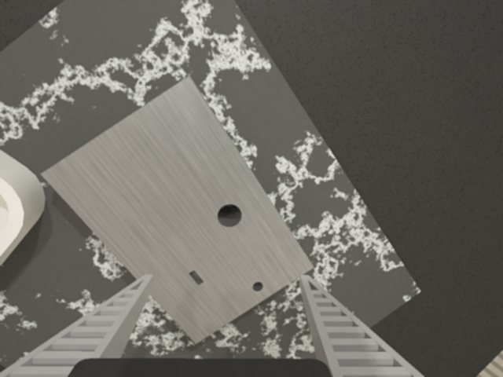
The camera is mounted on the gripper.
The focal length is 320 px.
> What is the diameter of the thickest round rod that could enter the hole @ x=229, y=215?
Around 17 mm.
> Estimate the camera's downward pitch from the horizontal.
Around 71 degrees.
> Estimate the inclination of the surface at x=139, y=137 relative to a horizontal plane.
Around 0 degrees.
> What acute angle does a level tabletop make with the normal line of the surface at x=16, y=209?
Around 90 degrees.
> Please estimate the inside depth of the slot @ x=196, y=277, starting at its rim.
Around 8 mm.
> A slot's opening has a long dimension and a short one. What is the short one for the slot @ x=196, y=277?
Around 5 mm.
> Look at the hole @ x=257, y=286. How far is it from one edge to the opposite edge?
Around 8 mm.
